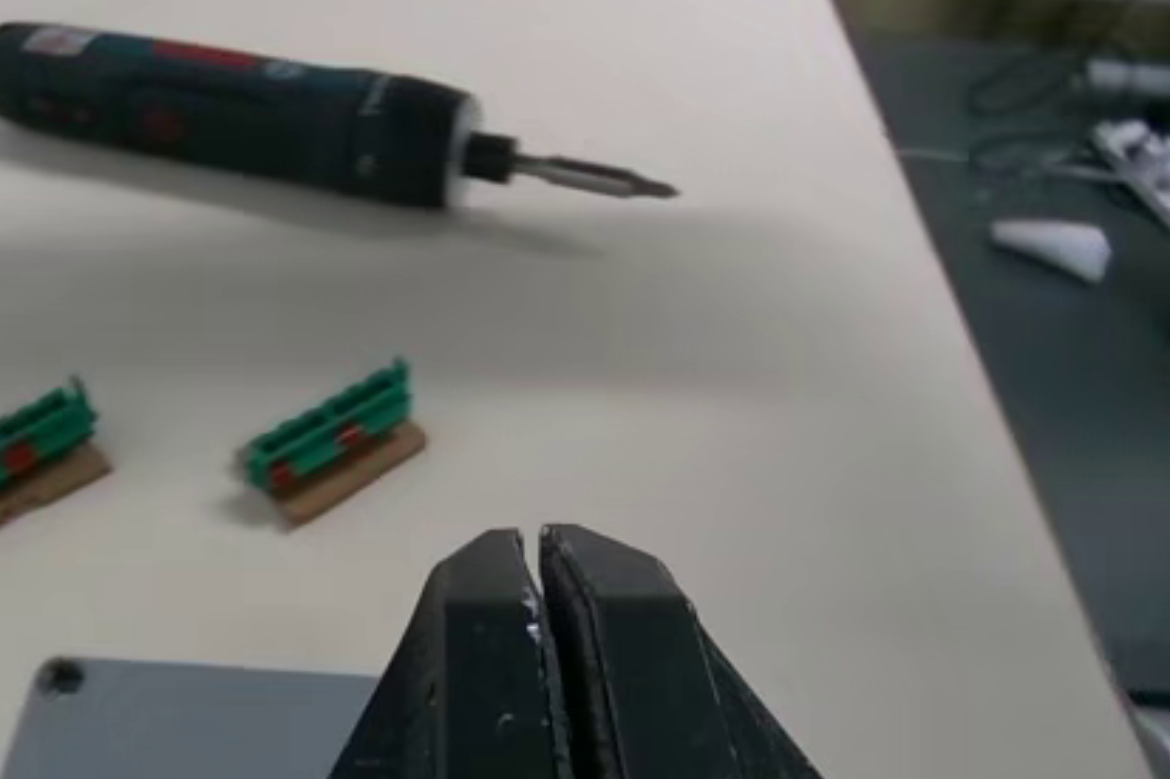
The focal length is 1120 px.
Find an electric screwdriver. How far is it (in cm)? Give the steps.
Pixel: (378, 137)
Edges: (315, 184), (334, 70)
Apparent span = √((334 - 315)² + (184 - 70)²) = 116 px
True span ≈ 3.6 cm
Distance = focal length · true span / apparent span = 1120 · 3.6 / 116 = 34.8 cm
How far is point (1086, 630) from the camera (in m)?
0.268
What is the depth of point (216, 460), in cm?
29.5
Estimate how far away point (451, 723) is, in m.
0.066
